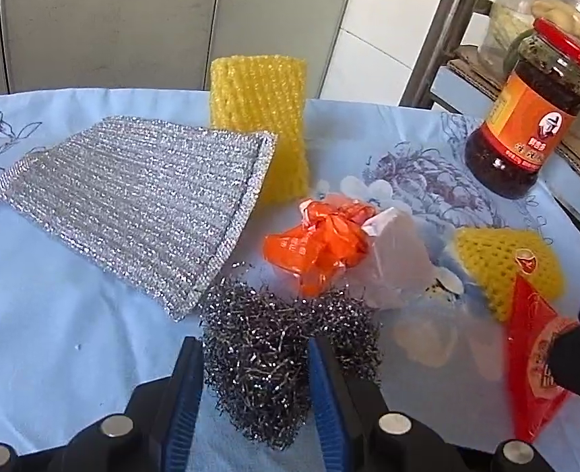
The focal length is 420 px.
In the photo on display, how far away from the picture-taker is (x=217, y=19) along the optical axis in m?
0.720

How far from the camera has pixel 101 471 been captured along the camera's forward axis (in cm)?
6.0

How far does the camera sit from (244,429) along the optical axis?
11.8 centimetres

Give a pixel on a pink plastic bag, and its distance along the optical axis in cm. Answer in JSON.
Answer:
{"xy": [395, 258], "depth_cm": 17.2}

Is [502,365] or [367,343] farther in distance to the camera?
[502,365]

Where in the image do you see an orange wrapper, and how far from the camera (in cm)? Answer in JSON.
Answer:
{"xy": [318, 241], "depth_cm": 16.7}

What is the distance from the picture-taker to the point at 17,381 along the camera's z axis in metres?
0.125

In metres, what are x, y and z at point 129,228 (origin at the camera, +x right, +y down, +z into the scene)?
(-0.071, -0.003, 0.173)

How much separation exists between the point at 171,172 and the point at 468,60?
375 millimetres

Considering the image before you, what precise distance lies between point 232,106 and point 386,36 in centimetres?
84.1

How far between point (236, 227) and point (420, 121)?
207mm

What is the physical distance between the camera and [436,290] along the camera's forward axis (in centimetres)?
21.4

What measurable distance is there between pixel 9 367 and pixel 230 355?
0.293 ft

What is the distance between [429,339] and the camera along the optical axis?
19.1cm

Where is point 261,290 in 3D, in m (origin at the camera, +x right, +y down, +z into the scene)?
(-0.013, 0.024, 0.185)

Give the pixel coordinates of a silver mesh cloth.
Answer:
(139,197)

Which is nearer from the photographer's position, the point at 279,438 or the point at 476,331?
the point at 279,438

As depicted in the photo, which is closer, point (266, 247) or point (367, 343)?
point (367, 343)

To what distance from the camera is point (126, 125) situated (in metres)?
0.208

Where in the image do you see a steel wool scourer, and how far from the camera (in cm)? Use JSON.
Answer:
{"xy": [267, 359], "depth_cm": 12.1}

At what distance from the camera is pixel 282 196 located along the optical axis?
0.221 m
